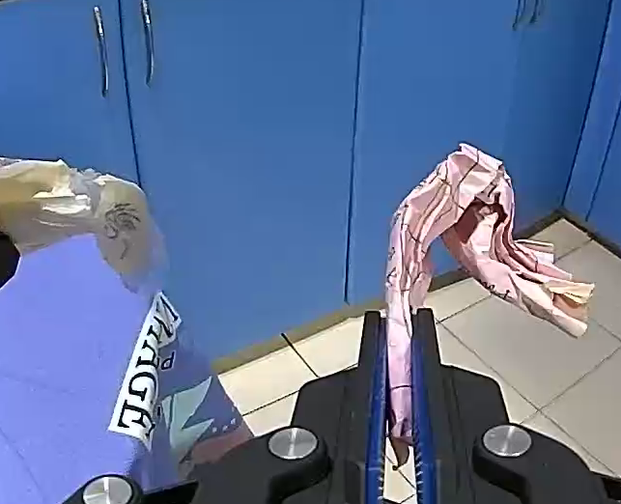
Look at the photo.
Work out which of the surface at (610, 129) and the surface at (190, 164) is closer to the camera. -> surface at (190, 164)
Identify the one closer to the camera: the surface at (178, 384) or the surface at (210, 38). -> surface at (178, 384)
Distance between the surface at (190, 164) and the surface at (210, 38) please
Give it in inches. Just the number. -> 7.4
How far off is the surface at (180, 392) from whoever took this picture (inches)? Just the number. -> 18.8
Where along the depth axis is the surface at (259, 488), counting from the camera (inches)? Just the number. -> 2.9
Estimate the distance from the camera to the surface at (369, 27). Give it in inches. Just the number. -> 33.8
